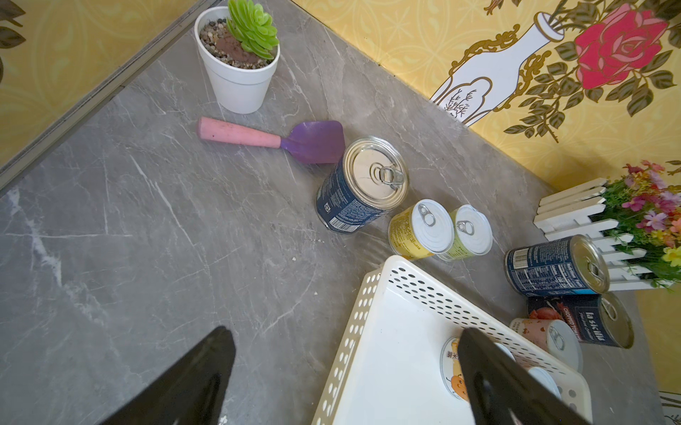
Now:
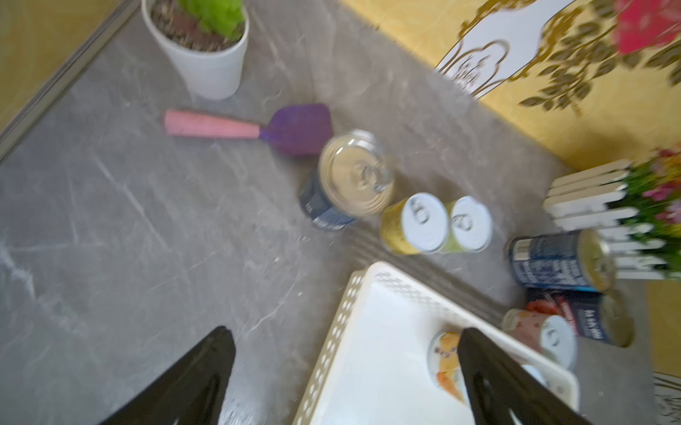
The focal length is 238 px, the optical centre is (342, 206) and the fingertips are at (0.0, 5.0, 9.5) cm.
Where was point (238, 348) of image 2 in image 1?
[250, 347]
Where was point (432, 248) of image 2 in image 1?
[440, 249]
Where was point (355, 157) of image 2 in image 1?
[372, 159]
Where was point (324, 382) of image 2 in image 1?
[345, 380]
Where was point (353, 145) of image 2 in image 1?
[371, 148]
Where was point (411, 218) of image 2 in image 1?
[421, 221]
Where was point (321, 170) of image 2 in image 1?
[344, 167]
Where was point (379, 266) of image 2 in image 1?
[395, 259]
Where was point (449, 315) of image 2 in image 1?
[461, 312]
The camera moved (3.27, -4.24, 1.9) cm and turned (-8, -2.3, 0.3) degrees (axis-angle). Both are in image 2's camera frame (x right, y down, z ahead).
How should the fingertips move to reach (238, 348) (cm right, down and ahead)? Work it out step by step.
Match in image 1: (250, 347)
Lens distortion: small
Corrected for the turn = (250, 347) rotated by (8, 2.3, -0.3) degrees = (267, 304)
Shift in y = 304 − 348 = -44 px
Pixels from centre = 304 − 206 = 98 px
Depth = (focal length × move down − pixels from centre × move ahead) ÷ shift = (238 × (-4.24) − 98 × 1.9) ÷ (-44) = (-1009.12 − 186.2) ÷ (-44) = -1195.32 ÷ (-44) = 27.2 cm
Right of the camera ≈ -11.9 cm
Down from the camera ≈ 15.3 cm
From the fingertips = (right, down, depth) − fingertips = (-11.9, 15.3, 27.2) − (0.0, 5.0, 9.5) = (-11.9, 10.3, 17.7) cm
Is that point where the fingertips would close? no
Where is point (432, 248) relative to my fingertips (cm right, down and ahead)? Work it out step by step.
Match in image 1: (440, 249)
Lens distortion: small
Corrected for the turn = (440, 249) rotated by (8, 2.3, -0.3) degrees = (450, 215)
Shift in y = 215 − 248 = -33 px
Pixels from centre = 215 − 206 = 9 px
Depth = (focal length × move down − pixels from centre × move ahead) ÷ shift = (238 × (-4.24) − 9 × 1.9) ÷ (-33) = (-1009.12 − 17.1) ÷ (-33) = -1026.22 ÷ (-33) = 31.1 cm
Right of the camera ≈ 11.9 cm
Down from the camera ≈ 5.3 cm
From the fingertips = (right, down, depth) − fingertips = (11.9, 5.3, 31.1) − (0.0, 5.0, 9.5) = (11.9, 0.3, 21.6) cm
Is that point where the fingertips would close? no
